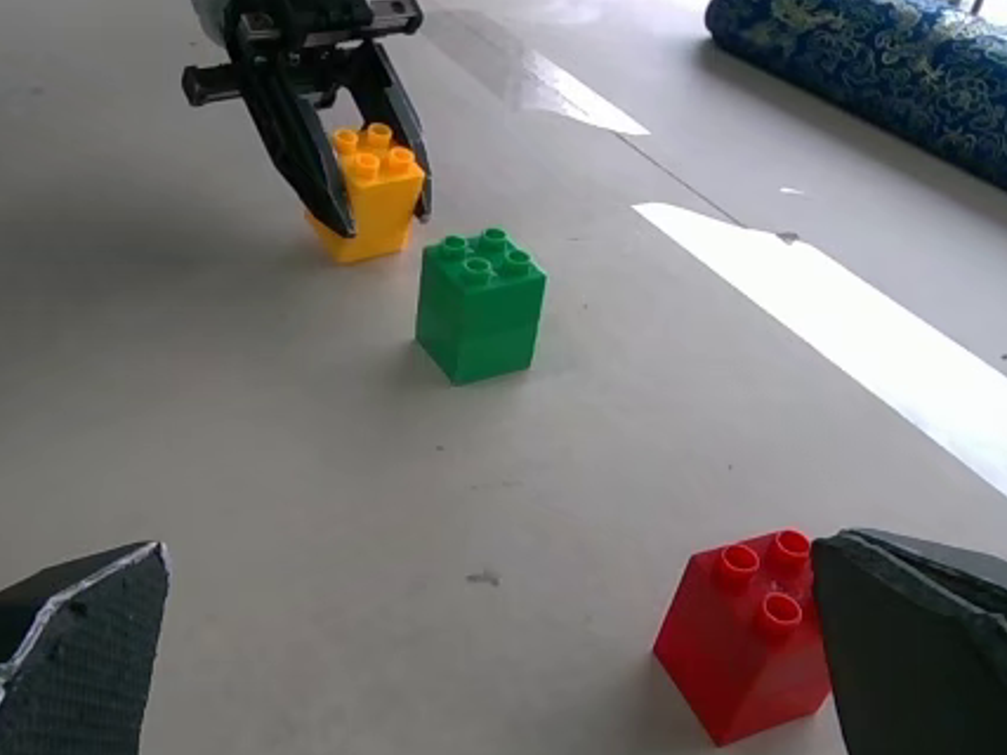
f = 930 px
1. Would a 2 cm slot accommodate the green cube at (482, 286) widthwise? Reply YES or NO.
NO
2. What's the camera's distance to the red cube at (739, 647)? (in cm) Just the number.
20.2
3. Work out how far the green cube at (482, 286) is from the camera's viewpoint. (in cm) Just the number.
28.8
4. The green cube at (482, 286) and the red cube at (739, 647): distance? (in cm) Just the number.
13.8
